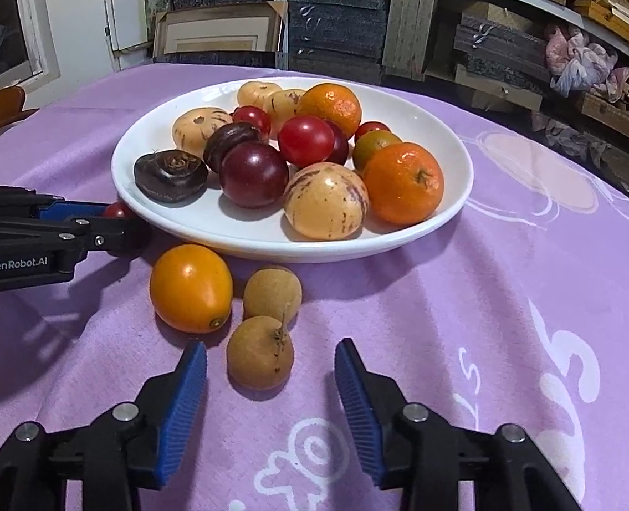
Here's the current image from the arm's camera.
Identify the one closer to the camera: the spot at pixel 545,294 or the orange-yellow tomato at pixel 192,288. The orange-yellow tomato at pixel 192,288 is closer.
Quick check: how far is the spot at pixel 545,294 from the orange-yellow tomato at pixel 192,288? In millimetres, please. Straight line: 206 millimetres.
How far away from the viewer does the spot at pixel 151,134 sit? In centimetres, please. About 24.4 centimetres from the camera.
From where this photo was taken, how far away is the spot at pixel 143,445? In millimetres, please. Close to 62 millimetres.
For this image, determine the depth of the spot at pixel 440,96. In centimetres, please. 115.7 centimetres or so.
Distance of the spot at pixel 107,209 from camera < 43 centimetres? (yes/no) Yes
